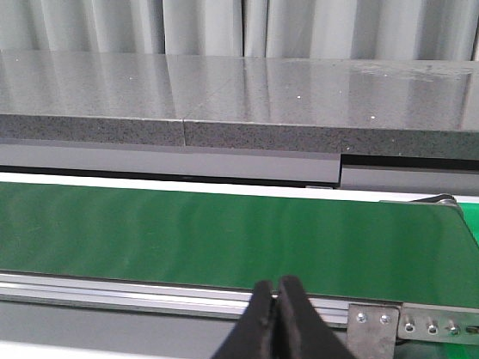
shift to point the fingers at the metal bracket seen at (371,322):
Right: 2.6 in, down: 4.5 in
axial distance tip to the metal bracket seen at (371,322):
5.8 in
